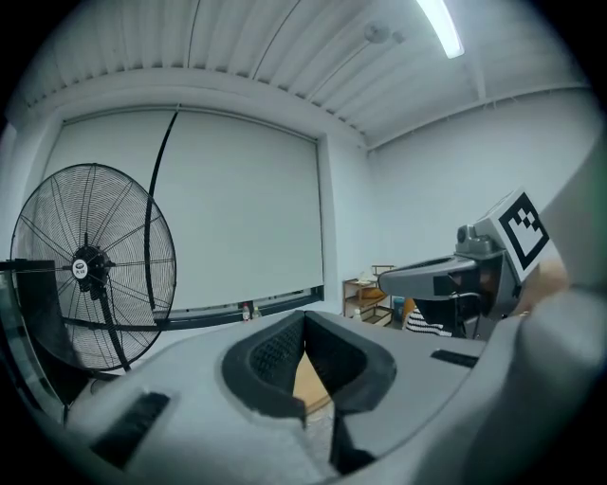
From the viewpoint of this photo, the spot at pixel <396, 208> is 1.95 meters away.
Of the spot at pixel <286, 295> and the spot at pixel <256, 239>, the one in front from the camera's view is the spot at pixel <256, 239>.
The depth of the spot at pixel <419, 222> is 1.70 meters.
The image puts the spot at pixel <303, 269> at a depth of 1.59 meters.
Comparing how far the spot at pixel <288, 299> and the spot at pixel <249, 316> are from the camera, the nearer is the spot at pixel <249, 316>.
